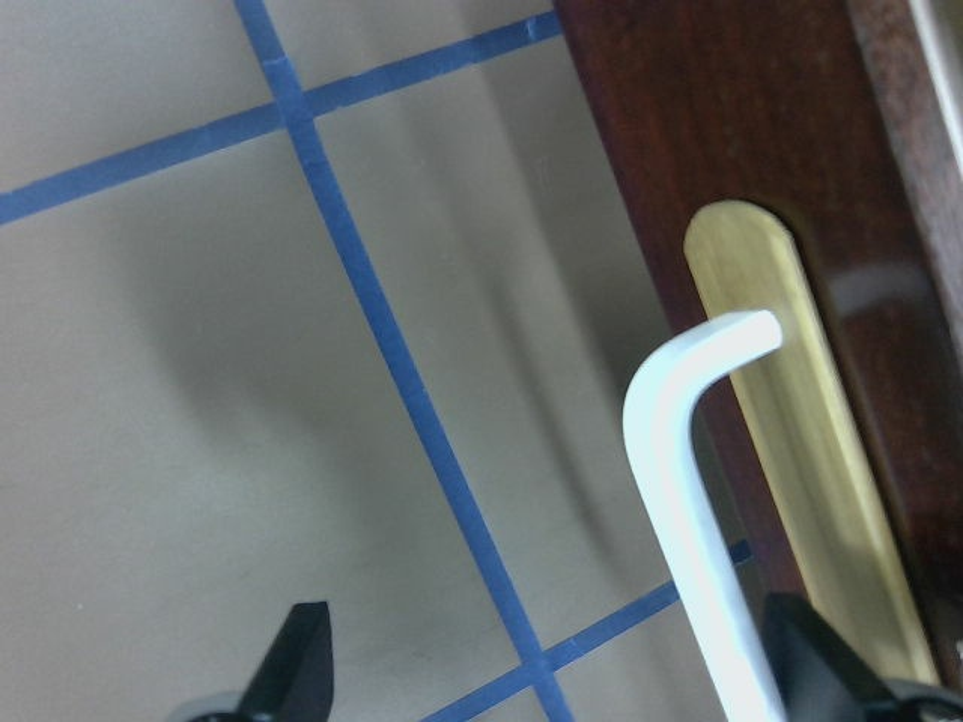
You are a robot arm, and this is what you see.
**Question:** Tell me whether the white handle near (667, 387) is left or right of the end effector. Answer in JSON.
**Answer:** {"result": "right"}

**Question:** Robot, how far up or down in your own frame do you need to shift to line up with the white handle near (667, 387), in centimetres? Answer in JSON. Use signs: + is up.
**Answer:** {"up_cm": 5.6}

